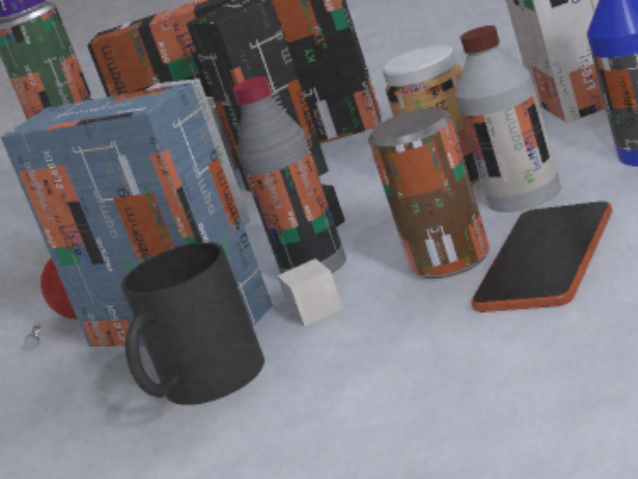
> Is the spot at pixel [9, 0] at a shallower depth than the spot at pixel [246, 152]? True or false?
False.
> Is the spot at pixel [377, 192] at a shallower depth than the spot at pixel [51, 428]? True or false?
False.
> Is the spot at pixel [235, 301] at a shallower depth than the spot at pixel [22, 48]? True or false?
True.
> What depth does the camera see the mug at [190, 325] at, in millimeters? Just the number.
905
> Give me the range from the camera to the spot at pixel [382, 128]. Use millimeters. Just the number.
987
